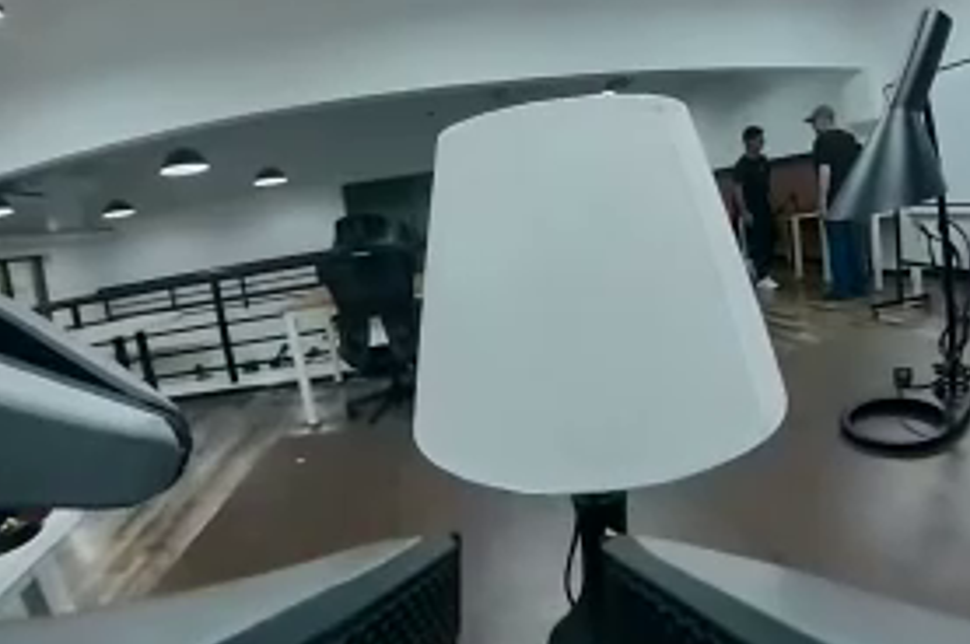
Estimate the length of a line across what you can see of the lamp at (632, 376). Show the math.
Physical span: about 17.6 cm
Edges: (417, 446), (767, 333)
Span in the image = sqrt((767 - 417)^2 + (446 - 333)^2) = 368 px
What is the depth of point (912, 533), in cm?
37.5
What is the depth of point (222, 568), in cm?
46.0
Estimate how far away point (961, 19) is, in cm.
311.6
